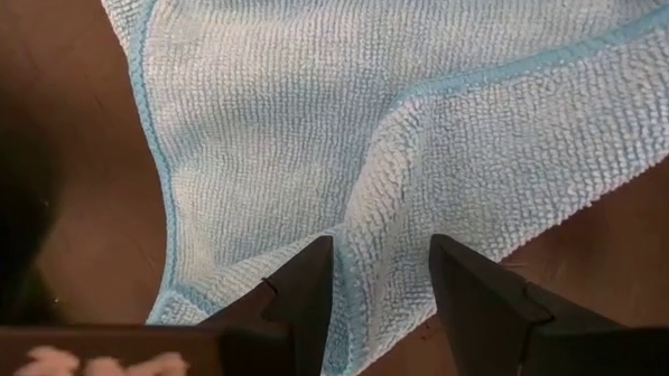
| closer to viewer the spot at (x=409, y=166) vs the spot at (x=260, y=177) | The spot at (x=409, y=166). |
| closer to viewer the spot at (x=521, y=292) vs the sky blue towel located at (x=378, y=224) | The spot at (x=521, y=292). |
| closer to viewer the spot at (x=271, y=47) vs the spot at (x=491, y=293) | The spot at (x=491, y=293). |
| closer to viewer the spot at (x=8, y=160) vs the spot at (x=668, y=146) | The spot at (x=668, y=146). |
